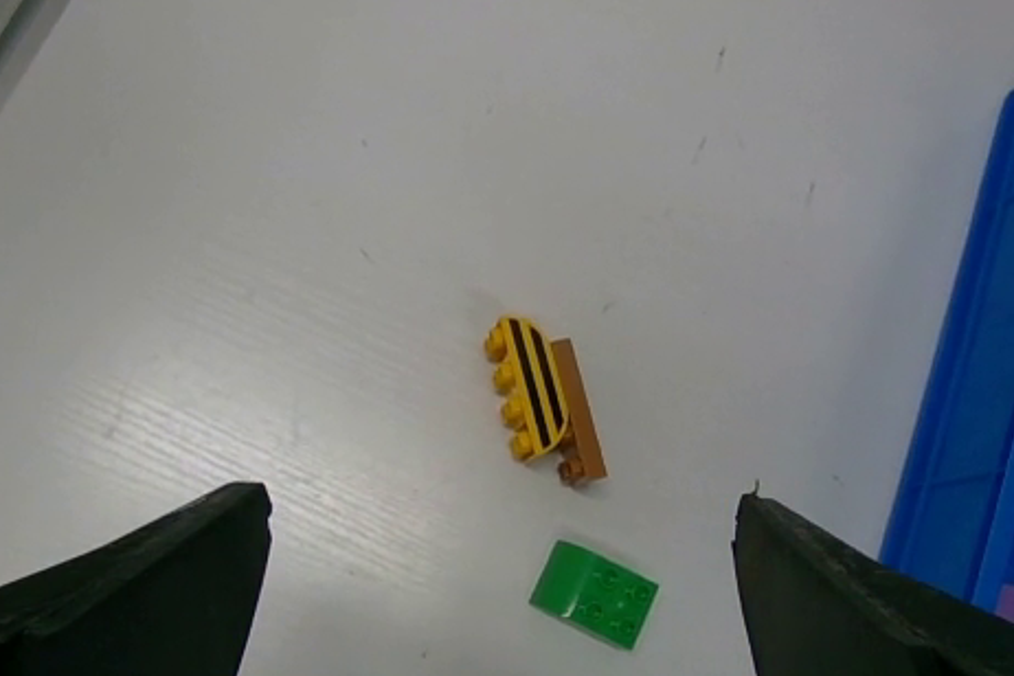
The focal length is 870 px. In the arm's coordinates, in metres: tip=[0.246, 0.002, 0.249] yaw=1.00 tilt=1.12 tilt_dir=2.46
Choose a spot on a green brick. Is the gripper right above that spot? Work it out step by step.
Green brick: pixel (587, 591)
Spot straight below the gripper: (401, 571)
Gap right in the image ≈ 0.078 m
Gap up in the image ≈ -0.009 m
Image right, in the arm's axes = (cos(yaw), sin(yaw)) = (cos(1.00), sin(1.00)) = (0.540, 0.841)
Image up, in the arm's axes = (-sin(yaw), cos(yaw)) = (-0.841, 0.540)
Move = gap right × image right + gap up × image up = 0.078 × (0.540, 0.841) + (-0.009) × (-0.841, 0.540) = (0.050, 0.061) m
Target = tip + move = (0.246, 0.002) + (0.050, 0.061) = (0.296, 0.063) m
Distance to move = √(0.050² + 0.061²) = 0.079 m
Lined up (within 0.02 m)? 0.079 ≥ 0.02, so no
